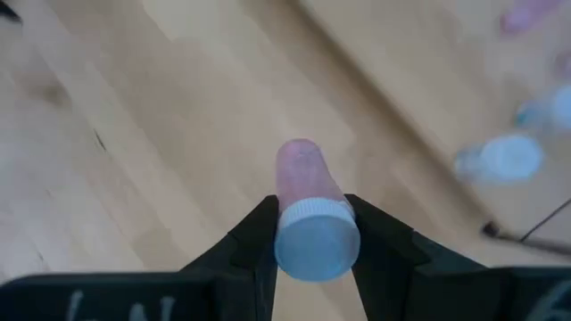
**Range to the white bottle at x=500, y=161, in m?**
That's 0.202 metres.

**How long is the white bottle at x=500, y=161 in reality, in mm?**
64 millimetres, roughly.

